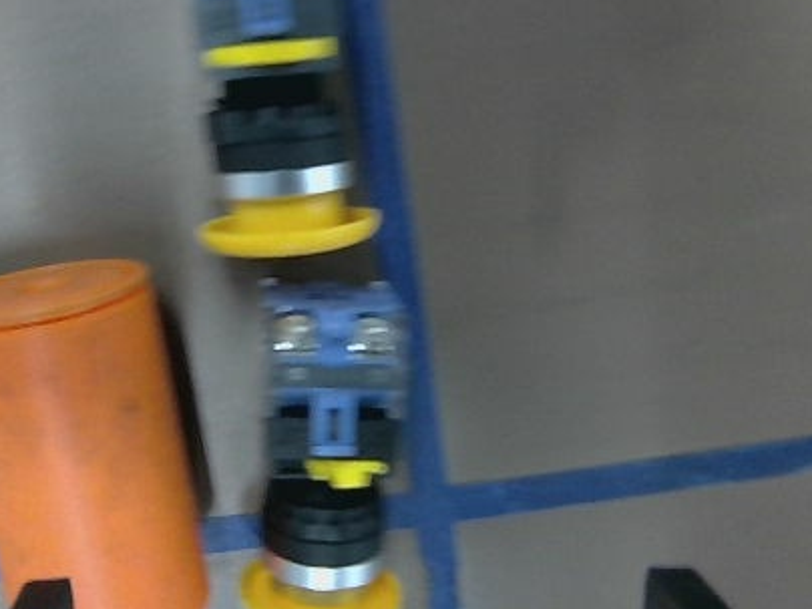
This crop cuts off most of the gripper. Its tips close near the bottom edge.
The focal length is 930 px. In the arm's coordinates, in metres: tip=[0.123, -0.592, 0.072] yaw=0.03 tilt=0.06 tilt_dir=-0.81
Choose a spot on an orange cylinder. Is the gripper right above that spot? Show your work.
Orange cylinder: at (57, 348)
Where the gripper would land: (327, 487)
Gap right in the picture ~ -0.055 m
Gap up in the picture ~ 0.037 m
Picture right, in the arm's axes = (cos(yaw), sin(yaw)) = (cos(0.03), sin(0.03)) = (1.000, 0.030)
Picture up, in the arm's axes = (-sin(yaw), cos(yaw)) = (-0.030, 1.000)
Move = gap right * picture right + gap up * picture up = -0.055 * (1.000, 0.030) + 0.037 * (-0.030, 1.000) = (-0.056, 0.035) m
New position = tip + move = (0.123, -0.592) + (-0.056, 0.035) = (0.067, -0.557) m
Distance to move = sqrt((-0.056)**2 + 0.035**2) = 0.066 m
Lined up (within 0.02 m)? 0.066 >= 0.02, so no
